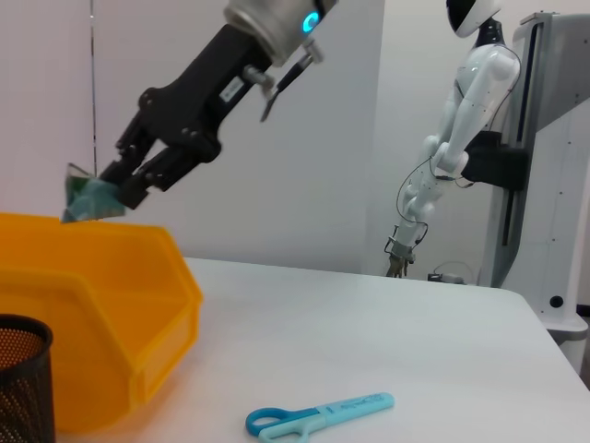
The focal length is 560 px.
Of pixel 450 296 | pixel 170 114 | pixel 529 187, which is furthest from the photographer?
pixel 529 187

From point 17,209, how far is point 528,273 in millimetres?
1711

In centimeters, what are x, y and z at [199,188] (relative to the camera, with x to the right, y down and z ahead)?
(-13.0, -5.2, 82.2)

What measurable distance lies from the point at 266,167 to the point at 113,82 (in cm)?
24.7

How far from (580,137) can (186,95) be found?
1.739m

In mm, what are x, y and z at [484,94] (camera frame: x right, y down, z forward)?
(613, -405, 1771)

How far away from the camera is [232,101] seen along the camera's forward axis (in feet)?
1.489

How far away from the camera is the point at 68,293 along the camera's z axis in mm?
350

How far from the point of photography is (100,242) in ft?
1.574

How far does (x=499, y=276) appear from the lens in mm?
1962

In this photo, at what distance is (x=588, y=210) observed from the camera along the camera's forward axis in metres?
1.976

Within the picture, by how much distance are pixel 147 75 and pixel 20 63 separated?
18.8 centimetres

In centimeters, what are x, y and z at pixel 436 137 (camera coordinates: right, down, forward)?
(53.6, -31.2, 204.2)

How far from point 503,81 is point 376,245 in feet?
3.707

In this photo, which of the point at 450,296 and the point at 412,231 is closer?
the point at 450,296

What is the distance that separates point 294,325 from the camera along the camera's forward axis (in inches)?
23.12

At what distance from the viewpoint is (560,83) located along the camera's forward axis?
72.05 inches

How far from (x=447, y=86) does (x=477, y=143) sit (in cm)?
68.4

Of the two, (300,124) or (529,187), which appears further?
(529,187)

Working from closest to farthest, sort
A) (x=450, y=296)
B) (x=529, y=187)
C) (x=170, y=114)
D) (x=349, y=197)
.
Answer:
(x=170, y=114)
(x=450, y=296)
(x=349, y=197)
(x=529, y=187)

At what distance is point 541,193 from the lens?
187.3 centimetres

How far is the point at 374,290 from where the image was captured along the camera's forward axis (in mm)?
707

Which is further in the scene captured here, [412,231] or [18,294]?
[412,231]
